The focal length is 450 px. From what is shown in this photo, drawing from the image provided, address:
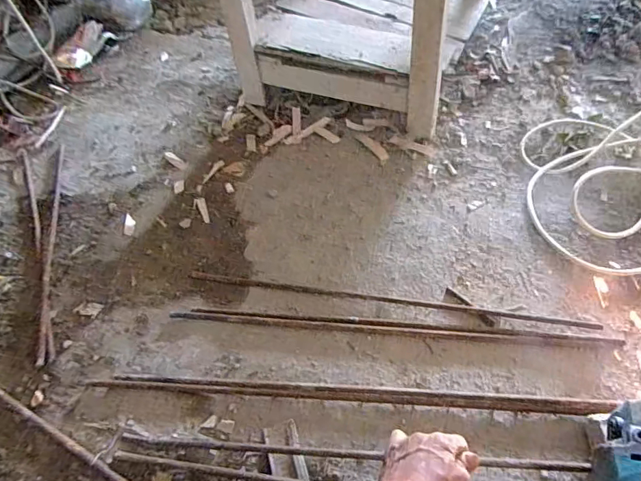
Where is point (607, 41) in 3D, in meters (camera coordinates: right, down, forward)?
(0.726, -0.503, 1.081)

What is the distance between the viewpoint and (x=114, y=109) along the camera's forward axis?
44.99 inches

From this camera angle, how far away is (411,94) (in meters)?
0.873

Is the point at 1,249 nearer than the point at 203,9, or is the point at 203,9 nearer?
the point at 1,249

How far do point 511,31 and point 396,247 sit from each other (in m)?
0.784

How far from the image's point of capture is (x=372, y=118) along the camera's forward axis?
998 mm

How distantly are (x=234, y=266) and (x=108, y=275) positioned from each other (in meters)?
0.223

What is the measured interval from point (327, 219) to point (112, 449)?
0.478 metres

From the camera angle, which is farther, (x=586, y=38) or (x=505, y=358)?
(x=586, y=38)

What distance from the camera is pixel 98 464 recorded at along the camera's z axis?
2.045ft

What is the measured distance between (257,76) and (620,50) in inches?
34.99

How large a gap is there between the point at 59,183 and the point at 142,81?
37.2 centimetres

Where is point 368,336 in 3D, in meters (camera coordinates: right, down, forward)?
(0.075, 0.145, 0.677)

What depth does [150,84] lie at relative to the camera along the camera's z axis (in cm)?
120.0

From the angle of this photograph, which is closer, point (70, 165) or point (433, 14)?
point (433, 14)

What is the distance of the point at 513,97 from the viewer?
3.281ft

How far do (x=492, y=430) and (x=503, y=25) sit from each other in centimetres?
107.9

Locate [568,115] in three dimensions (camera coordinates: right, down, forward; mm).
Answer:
(542, -273, 942)

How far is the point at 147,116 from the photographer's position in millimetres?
1115

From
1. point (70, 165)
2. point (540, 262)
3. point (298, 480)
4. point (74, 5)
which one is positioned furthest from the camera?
point (74, 5)

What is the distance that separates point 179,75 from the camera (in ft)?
3.982

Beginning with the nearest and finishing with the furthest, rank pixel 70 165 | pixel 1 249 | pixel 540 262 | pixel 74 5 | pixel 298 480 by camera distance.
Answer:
pixel 298 480 → pixel 540 262 → pixel 1 249 → pixel 70 165 → pixel 74 5

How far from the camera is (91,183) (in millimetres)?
980
